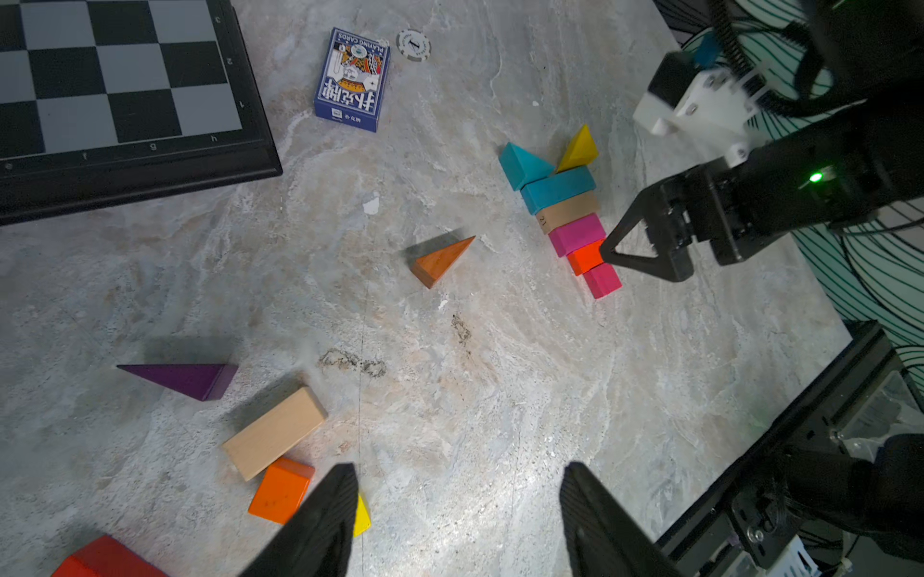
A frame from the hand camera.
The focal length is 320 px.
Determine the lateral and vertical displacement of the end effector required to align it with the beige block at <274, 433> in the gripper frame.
12.5 centimetres to the left / 9.4 centimetres down
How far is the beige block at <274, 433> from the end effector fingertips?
18.4 centimetres
